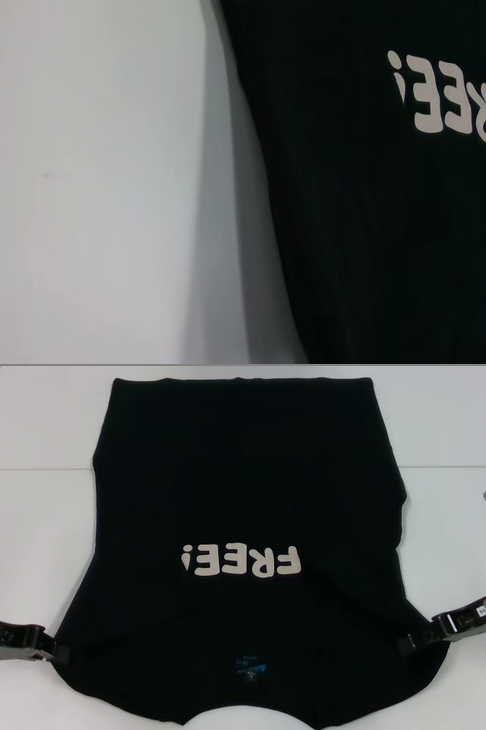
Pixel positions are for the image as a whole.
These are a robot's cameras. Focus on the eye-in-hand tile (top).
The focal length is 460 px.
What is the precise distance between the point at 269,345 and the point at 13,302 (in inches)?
4.13

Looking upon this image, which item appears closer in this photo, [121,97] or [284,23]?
[121,97]

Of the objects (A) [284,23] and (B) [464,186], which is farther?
(B) [464,186]

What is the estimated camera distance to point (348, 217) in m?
0.241

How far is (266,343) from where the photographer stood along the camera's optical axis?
0.200 metres

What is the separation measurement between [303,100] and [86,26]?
4.40 inches

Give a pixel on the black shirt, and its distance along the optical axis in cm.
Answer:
[357, 228], 24.3 cm

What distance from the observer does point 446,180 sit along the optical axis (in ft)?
0.996

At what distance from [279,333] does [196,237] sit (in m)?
0.058

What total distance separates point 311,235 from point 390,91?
0.420ft

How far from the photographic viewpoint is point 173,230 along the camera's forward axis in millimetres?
188

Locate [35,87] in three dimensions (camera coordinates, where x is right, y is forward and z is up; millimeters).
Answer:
(-74, 171, 35)

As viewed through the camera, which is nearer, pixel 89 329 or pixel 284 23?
pixel 89 329

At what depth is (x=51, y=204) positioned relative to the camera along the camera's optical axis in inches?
6.45

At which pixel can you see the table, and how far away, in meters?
[92,190], 0.173 meters

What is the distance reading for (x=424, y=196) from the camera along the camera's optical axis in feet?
0.936

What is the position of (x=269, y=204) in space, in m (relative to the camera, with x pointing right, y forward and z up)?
(0.015, 0.221, -0.010)

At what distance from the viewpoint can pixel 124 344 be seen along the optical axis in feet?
0.545

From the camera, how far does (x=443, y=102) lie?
327 mm
